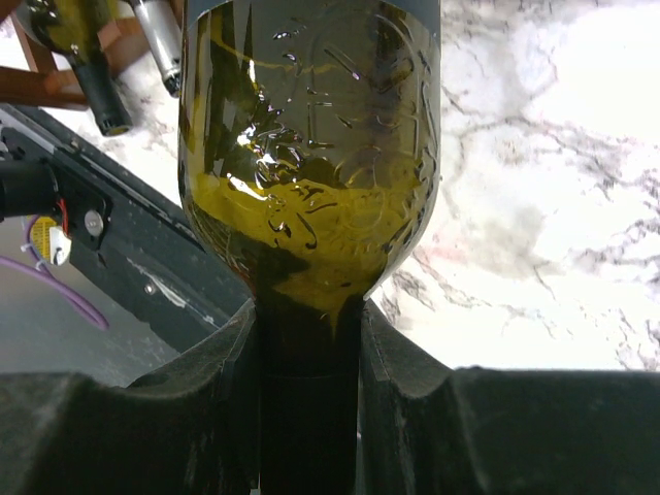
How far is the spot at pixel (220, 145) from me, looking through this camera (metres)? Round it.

about 0.10 metres

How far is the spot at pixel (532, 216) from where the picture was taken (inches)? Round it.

about 10 inches

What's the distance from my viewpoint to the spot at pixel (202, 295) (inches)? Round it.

about 16 inches

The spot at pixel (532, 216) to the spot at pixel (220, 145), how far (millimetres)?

about 230 millimetres

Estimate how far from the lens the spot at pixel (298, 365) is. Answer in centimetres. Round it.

about 11 centimetres

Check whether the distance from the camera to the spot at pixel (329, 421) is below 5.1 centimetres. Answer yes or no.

no

